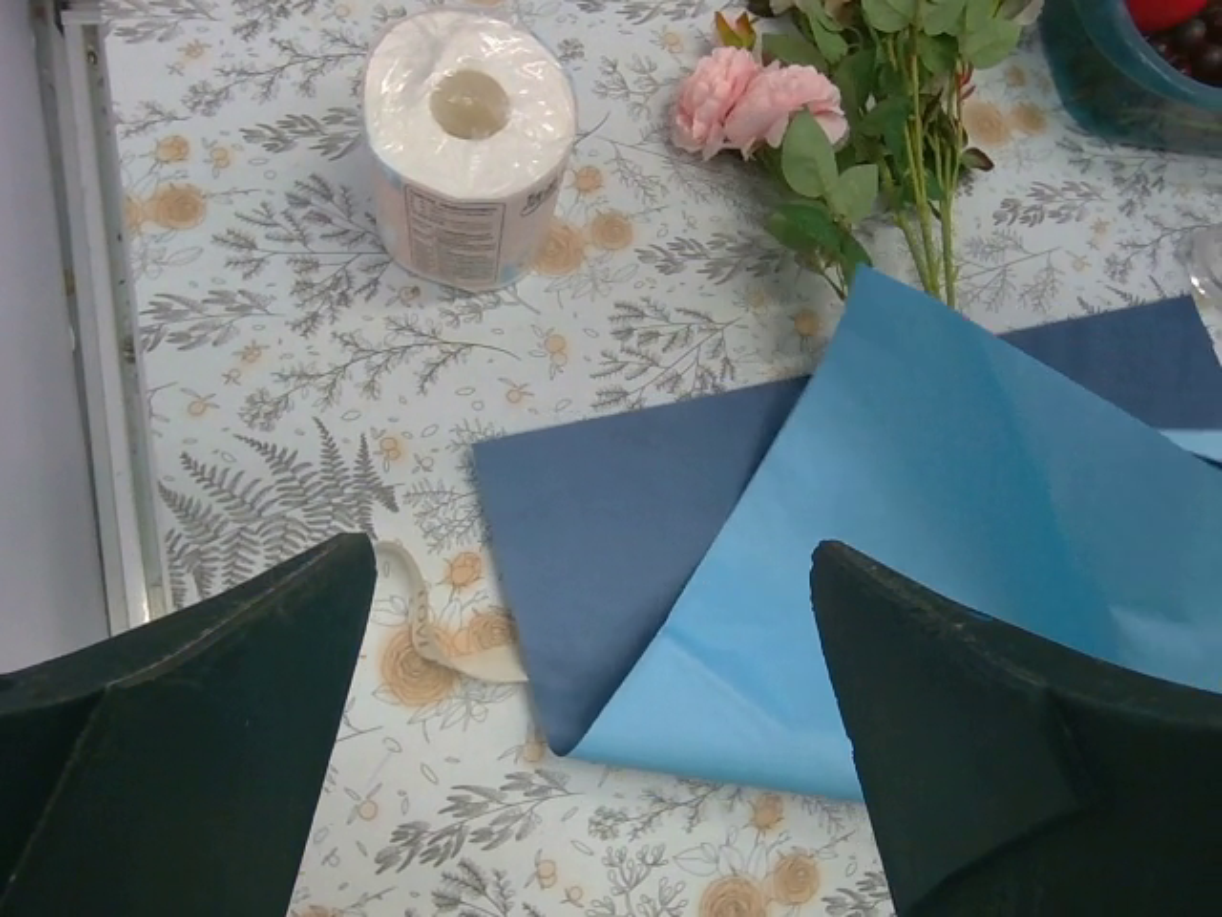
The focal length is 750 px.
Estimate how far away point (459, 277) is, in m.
0.439
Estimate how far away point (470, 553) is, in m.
0.425
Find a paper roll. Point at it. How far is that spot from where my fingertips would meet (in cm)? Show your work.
Where the fingertips would meet: pixel (589, 556), depth ≈ 14.9 cm
Paper roll: pixel (468, 100), depth ≈ 37.3 cm
Forward = object depth - fingertip depth = 37.3 - 14.9 = 22.4 cm
Right of the fingertips ≈ -6.2 cm
Down from the fingertips ≈ -20.1 cm
Distance = √(forward² + right² + down²) = √(22.4² + (-6.2)² + (-20.1)²) = 30.7 cm
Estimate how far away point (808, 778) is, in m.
0.386
